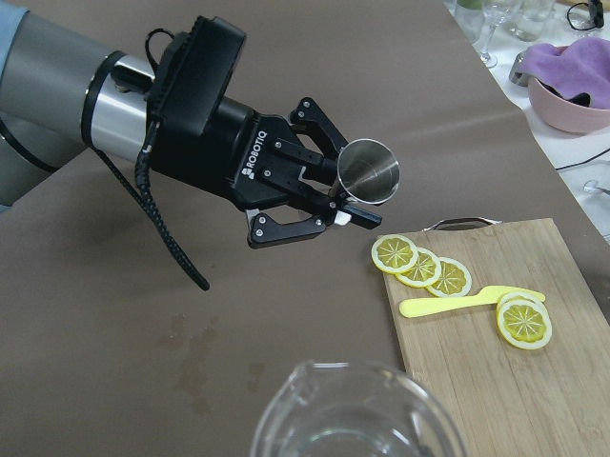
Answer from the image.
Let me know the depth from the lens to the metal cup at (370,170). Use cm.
37.6

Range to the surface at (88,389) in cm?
48.4

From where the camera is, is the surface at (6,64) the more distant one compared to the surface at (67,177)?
No

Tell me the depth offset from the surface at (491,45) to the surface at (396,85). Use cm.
-24.7

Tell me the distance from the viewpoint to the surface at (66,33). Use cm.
29.9

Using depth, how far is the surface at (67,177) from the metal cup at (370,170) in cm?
51.5

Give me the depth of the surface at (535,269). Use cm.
54.3

